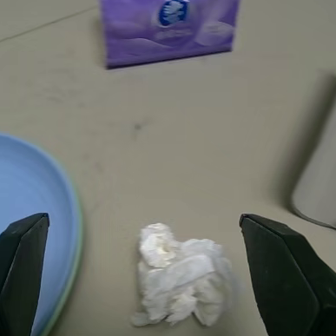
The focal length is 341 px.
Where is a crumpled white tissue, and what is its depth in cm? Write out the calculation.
Location: (180, 275)
Opposite edges: (137, 274), (232, 283)
Apparent span = sqrt((232 - 137)^2 + (283 - 274)^2) = 95 px
Real span ≈ 4.5 cm
Distance from the camera = focal length * real span / apparent span = 341 * 4.5 / 95 = 16.2 cm
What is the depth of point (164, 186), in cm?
22.0
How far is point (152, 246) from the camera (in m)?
0.168
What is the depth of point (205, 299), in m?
0.157
